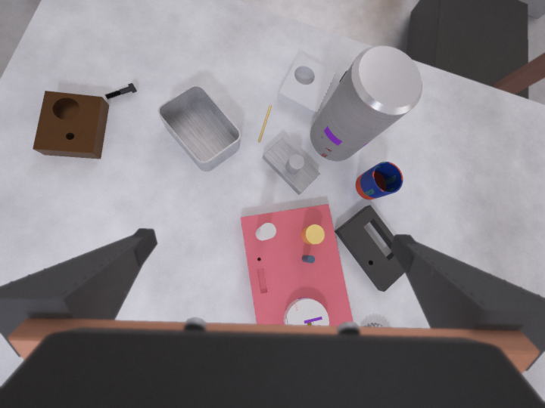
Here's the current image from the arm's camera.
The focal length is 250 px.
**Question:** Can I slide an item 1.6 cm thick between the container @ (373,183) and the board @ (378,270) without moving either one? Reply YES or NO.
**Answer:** NO

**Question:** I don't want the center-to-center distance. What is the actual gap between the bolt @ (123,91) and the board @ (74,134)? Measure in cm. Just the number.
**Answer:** 0.5

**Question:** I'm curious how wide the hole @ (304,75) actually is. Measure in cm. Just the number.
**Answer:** 2.7

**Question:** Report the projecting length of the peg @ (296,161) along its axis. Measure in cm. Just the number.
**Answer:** 2.0

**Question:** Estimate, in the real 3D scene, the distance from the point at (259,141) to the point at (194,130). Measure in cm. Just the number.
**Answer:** 7.8

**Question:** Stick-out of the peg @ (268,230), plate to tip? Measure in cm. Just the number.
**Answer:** 4.7

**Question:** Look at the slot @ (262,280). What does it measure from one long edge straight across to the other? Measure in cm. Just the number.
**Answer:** 0.7

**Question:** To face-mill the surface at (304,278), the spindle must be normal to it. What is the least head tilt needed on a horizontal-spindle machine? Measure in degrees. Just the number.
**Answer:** 90

